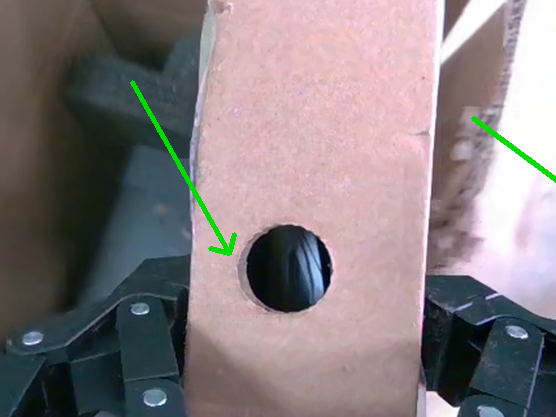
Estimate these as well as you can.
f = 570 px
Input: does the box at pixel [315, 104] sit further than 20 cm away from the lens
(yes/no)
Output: no
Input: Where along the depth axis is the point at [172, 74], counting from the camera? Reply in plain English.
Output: Around 44.6 cm.
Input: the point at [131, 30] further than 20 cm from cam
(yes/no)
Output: yes
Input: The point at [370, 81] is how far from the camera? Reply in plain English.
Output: It's 12.0 cm away.
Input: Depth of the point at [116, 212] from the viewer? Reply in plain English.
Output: Maybe 52.5 cm.
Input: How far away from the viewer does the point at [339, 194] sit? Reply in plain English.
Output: The point at [339, 194] sits about 12.0 cm away.
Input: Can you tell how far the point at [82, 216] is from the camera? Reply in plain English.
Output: The camera is 51.7 cm from the point at [82, 216].
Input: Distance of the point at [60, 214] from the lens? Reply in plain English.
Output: That's 49.6 cm.
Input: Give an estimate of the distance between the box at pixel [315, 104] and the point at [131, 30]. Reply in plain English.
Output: Estimated: 39.6 cm.
